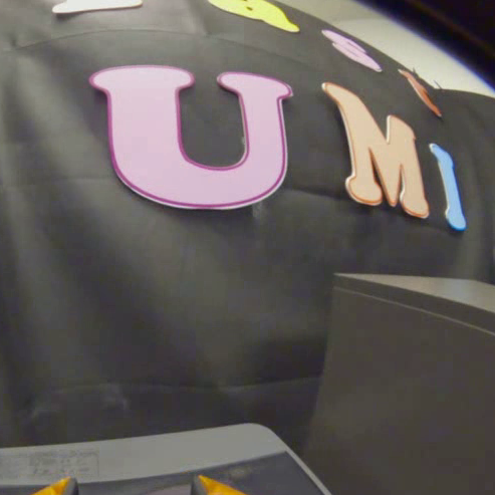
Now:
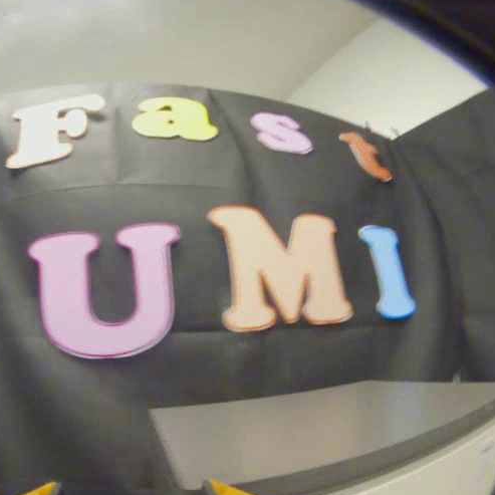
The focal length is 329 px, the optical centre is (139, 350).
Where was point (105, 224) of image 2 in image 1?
[198, 66]
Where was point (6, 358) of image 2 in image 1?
[53, 211]
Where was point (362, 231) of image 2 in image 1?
[431, 146]
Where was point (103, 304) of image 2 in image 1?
[200, 145]
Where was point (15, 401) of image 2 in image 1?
[68, 272]
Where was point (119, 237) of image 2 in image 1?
[222, 79]
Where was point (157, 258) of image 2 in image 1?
[269, 108]
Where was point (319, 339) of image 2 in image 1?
[408, 230]
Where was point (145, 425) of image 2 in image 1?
[246, 303]
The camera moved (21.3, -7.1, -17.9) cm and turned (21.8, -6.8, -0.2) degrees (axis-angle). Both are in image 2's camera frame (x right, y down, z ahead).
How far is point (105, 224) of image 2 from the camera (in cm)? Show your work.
Match in image 1: (198, 66)
Lens distortion: too large to triangulate
Depth: about 64.4 cm
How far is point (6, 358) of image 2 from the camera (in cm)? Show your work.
Match in image 1: (53, 211)
Lens distortion: too large to triangulate
Depth: about 65.2 cm
